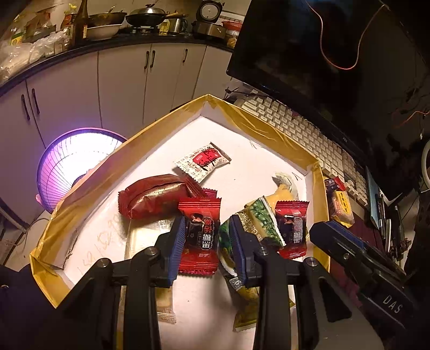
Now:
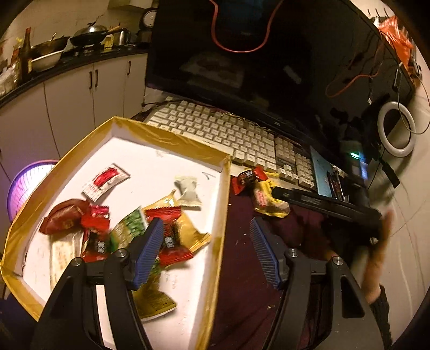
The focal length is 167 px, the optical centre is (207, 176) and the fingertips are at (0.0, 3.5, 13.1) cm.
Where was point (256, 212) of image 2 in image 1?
[334, 219]
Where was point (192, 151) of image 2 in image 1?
[286, 150]
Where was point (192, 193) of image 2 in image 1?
[295, 191]
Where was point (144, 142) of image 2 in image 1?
[238, 129]
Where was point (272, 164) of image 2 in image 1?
[341, 177]
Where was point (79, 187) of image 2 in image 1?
[168, 164]
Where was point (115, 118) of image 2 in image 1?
[209, 96]
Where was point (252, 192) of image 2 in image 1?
[330, 199]
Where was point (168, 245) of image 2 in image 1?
[295, 240]
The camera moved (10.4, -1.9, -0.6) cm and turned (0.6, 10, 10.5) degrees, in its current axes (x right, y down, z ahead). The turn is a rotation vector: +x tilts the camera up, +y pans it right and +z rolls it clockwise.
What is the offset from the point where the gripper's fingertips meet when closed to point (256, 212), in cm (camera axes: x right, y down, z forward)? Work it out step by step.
Same point in image 1: (334, 219)
Lens distortion: too large to triangulate
Depth by eye ≈ 26.4 cm
Right of the camera ≈ 8.2 cm
Down from the camera ≈ 5.9 cm
From the fingertips = (right, down, depth) - fingertips = (8.2, 5.9, 26.4) - (0.0, 3.5, 13.1) = (8.2, 2.4, 13.3) cm
Between the fingers? no
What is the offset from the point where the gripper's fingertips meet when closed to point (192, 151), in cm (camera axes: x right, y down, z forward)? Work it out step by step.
Same point in image 1: (286, 150)
Lens distortion: too large to triangulate
Depth by eye ≈ 28.8 cm
Right of the camera = (x - centre x) · depth / focal length = (192 - 207) · 28.8 / 167 = -2.6 cm
Down from the camera = (y - centre y) · depth / focal length = (151 - 176) · 28.8 / 167 = -4.3 cm
From the fingertips = (right, down, depth) - fingertips = (-2.6, -4.3, 28.8) - (0.0, 3.5, 13.1) = (-2.6, -7.8, 15.7) cm
Between the fingers? no
